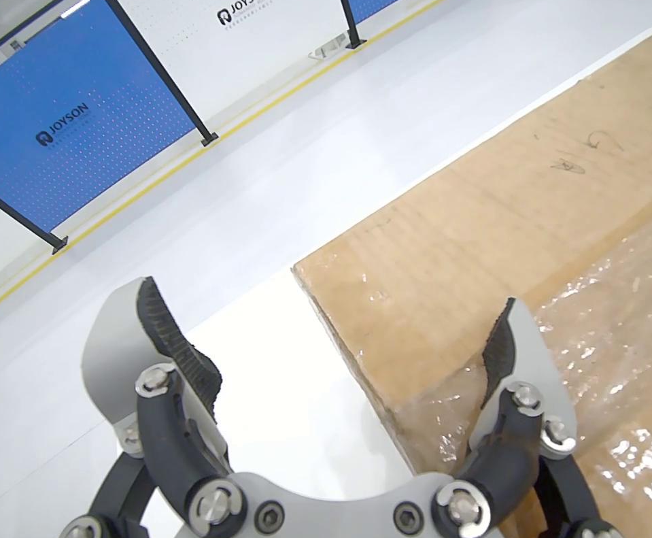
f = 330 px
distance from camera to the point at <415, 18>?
The camera is 270 cm from the point at <415, 18>.
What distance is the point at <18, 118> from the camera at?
Around 208 cm.
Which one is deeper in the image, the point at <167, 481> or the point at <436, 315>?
The point at <436, 315> lies farther out.
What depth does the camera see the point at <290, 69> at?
That's 267 cm.
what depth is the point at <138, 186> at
Looks like 263 cm.
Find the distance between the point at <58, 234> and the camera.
Approximately 255 cm.
